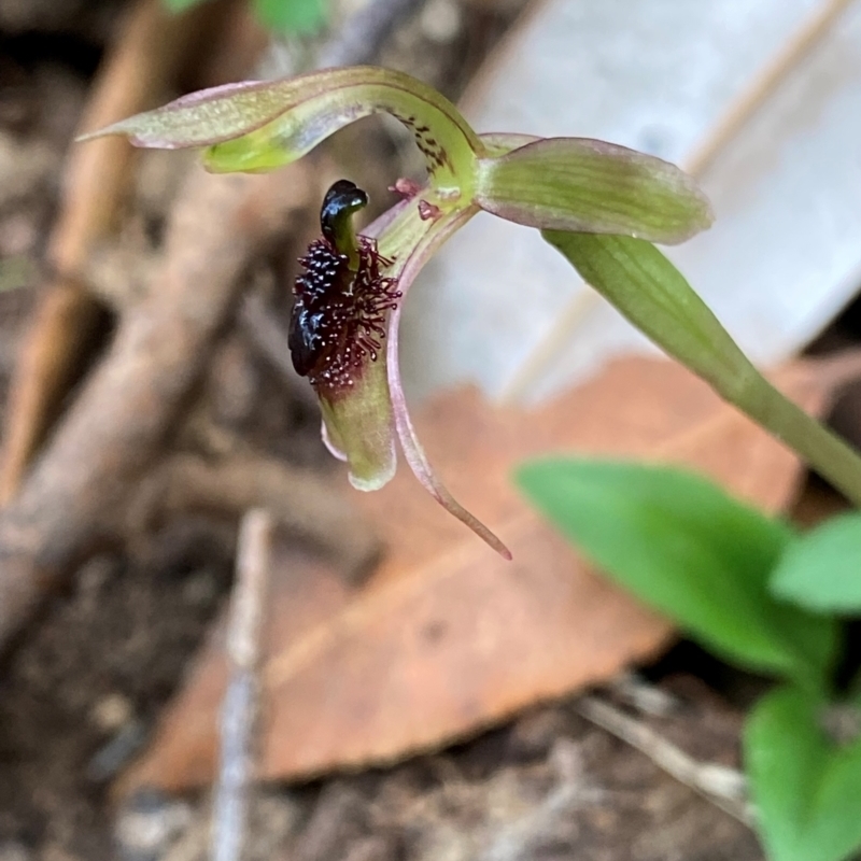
Tell me if the fallen leaf at (467, 595) would slide into a 5 centimeters opening without touching the sides. Write 1 for yes and 0 for no. 1
Estimate the blurred green leaf at (687, 558)'s real width, not how big it looks in the image. Give it in centimeters. around 1.0 centimeters
Determine the distance from the fallen leaf at (467, 595) to the twig at (260, 491). Give it in centimeters. around 1.9 centimeters
Could you estimate how far the blurred green leaf at (687, 558) is from the camera? Give it in centimeters. around 13.0 centimeters
Next: overall length of the fallen leaf at (467, 595). Give it in centimeters. around 6.4 centimeters
